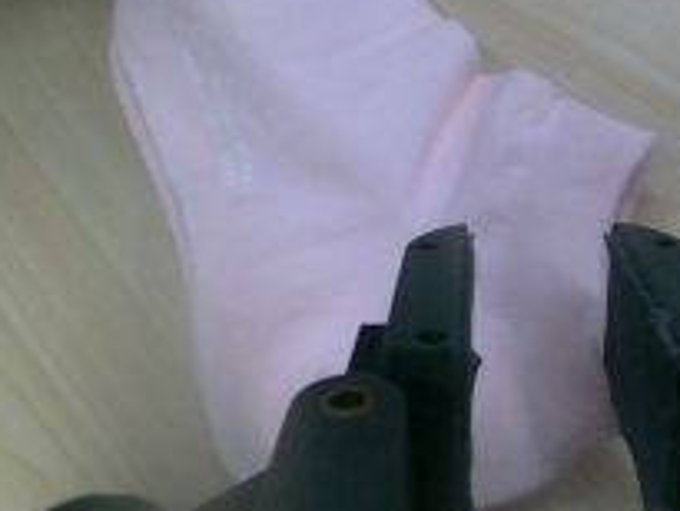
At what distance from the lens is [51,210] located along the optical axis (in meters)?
0.181

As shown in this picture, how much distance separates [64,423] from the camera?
150 mm

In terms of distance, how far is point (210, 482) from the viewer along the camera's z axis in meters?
0.122

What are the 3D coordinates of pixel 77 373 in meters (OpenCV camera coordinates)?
(-0.051, 0.023, 0.155)

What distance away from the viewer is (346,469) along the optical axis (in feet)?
0.201

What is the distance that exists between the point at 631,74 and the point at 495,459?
108 millimetres

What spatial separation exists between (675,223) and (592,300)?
4.9 centimetres

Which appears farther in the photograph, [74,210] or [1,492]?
[74,210]

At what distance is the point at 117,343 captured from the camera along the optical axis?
15.7cm

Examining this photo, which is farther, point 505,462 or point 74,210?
point 74,210

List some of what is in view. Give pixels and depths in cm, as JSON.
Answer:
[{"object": "sock", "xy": [343, 160], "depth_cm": 15.3}]

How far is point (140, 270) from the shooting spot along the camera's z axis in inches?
6.50

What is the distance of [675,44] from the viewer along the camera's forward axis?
16.3 cm

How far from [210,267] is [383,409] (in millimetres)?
87

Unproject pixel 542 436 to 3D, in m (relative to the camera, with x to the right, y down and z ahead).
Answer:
(0.027, 0.024, 0.094)

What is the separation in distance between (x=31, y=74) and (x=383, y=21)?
9.8 centimetres

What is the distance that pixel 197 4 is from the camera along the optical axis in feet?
0.623

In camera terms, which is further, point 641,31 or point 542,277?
point 641,31
